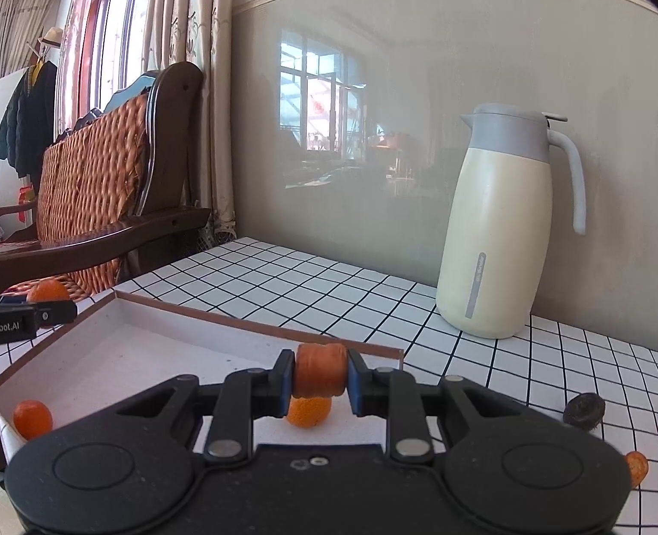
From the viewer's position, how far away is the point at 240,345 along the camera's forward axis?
29.3 cm

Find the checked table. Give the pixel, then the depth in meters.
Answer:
[327, 290], 0.454 meters

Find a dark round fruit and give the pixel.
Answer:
(584, 410)

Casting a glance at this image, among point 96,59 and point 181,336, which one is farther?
point 96,59

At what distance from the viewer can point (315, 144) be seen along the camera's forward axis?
0.560 metres

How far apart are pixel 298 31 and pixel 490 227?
1.669ft

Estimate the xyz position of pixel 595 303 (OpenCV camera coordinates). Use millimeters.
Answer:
(409, 49, 362)

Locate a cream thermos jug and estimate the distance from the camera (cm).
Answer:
(498, 229), 30.5 cm

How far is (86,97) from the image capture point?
1296 millimetres

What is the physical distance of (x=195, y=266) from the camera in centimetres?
51.3

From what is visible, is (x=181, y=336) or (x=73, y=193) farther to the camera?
(x=73, y=193)

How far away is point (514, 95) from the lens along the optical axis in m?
0.354

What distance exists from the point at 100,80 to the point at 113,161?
1413 millimetres

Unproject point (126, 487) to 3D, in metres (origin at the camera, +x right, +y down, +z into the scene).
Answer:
(-0.035, 0.037, 0.037)

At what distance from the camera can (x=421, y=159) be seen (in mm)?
466

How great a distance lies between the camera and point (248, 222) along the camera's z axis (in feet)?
2.312

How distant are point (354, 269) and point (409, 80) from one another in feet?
1.066

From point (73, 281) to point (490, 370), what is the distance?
113.9cm

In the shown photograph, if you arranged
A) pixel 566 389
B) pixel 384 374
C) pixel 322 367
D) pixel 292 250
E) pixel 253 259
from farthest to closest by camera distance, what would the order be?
pixel 292 250, pixel 253 259, pixel 566 389, pixel 322 367, pixel 384 374

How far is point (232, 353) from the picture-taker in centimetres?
29.9
